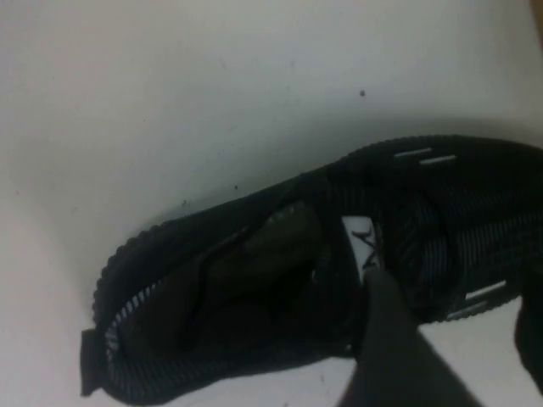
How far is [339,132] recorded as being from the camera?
0.304m

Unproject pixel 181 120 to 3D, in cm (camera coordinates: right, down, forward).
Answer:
(-4.9, -5.2, 30.3)

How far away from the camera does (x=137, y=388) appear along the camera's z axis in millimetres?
250

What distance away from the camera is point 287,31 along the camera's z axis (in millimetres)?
314

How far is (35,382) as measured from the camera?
0.275 metres

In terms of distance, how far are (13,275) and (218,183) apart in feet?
0.404

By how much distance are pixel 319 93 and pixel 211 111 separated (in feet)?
0.215

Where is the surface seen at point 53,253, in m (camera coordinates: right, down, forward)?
(-0.118, 0.025, 0.287)

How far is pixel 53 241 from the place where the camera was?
28.8 centimetres

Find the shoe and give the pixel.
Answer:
(281, 272)

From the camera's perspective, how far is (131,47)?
12.18 inches

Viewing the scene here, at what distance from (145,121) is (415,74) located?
16.5 cm

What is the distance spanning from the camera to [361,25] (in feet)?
1.038

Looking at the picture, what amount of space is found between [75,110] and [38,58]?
0.131 feet

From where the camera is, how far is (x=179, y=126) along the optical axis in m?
0.302
